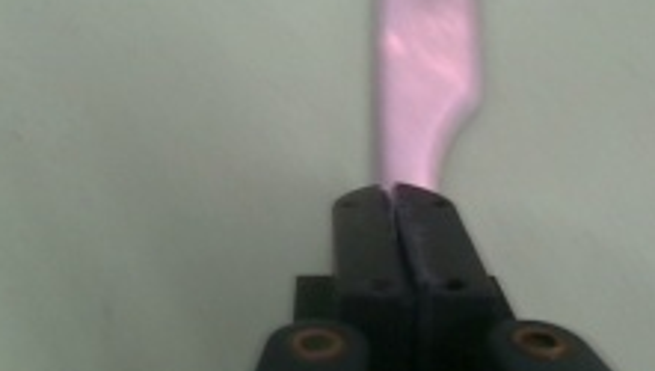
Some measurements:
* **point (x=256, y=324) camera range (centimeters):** 13.3
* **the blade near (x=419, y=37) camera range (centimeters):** 13.8
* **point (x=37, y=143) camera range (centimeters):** 15.1
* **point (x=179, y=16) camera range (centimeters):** 15.0
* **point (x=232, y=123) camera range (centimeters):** 14.3
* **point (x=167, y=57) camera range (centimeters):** 14.9
